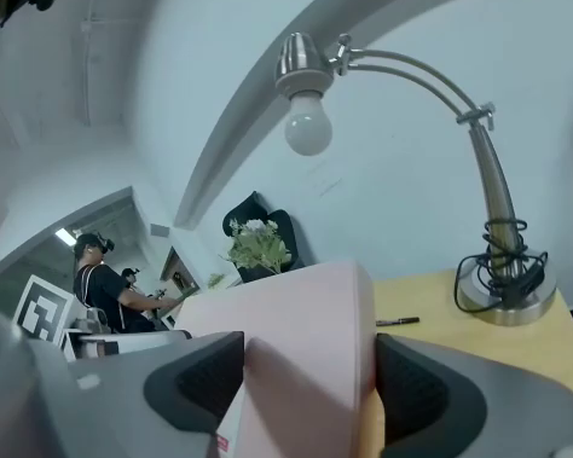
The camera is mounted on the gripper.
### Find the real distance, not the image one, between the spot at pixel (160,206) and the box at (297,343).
Roughly 217.3 cm.

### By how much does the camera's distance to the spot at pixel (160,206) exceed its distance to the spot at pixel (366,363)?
Roughly 170.3 cm.

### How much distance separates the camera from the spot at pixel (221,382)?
Roughly 6.4 cm.

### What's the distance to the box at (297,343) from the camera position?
Roughly 7.7 cm.

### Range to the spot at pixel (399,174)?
Roughly 54.5 cm.

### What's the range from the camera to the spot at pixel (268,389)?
Roughly 7.6 cm.

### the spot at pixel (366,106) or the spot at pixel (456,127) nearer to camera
The spot at pixel (456,127).

